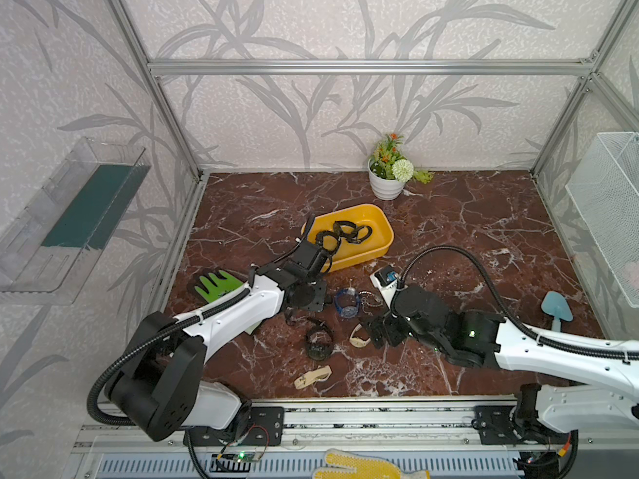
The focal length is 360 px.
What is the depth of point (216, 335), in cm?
47.7
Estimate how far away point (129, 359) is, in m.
0.410
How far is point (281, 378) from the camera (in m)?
0.813
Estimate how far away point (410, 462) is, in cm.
71.4
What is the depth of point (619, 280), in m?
0.749
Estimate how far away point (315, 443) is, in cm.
74.1
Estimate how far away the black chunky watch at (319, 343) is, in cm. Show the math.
Edge pixels: (319, 325), (319, 361)
Actual span ≈ 8.1 cm
Apparent span = 361 − 325 = 36 px
Depth = focal length × actual span / apparent span = 360 × 8.1 / 36 = 81.0 cm
